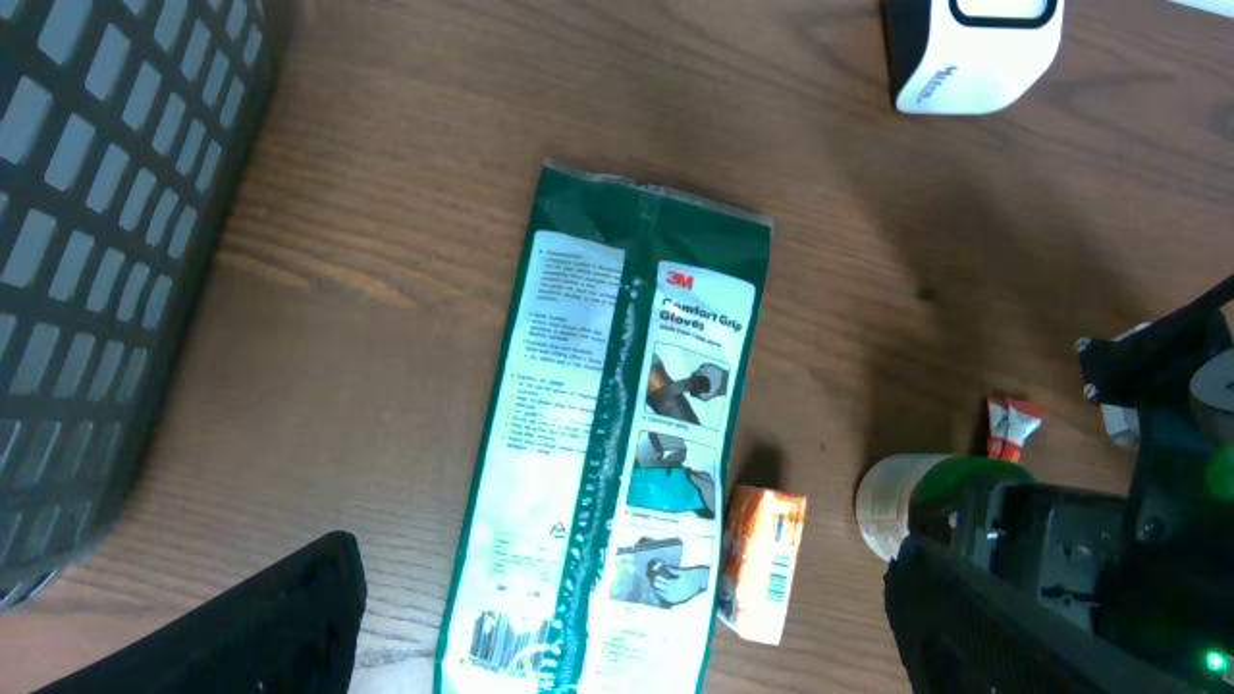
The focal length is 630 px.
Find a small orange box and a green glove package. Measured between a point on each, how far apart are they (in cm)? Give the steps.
Small orange box: at (764, 511), depth ≈ 32.3 cm
Green glove package: at (581, 604), depth ≈ 31.1 cm
Gap across the image ≈ 10.3 cm
Depth gap = 32.3 - 31.1 = 1.2 cm
Total distance = sqrt(gap across the image^2 + depth gap^2) = sqrt(10.3^2 + 1.2^2) = 10.4 cm
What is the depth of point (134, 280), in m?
0.272
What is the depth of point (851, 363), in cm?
39.6
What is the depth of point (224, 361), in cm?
34.8
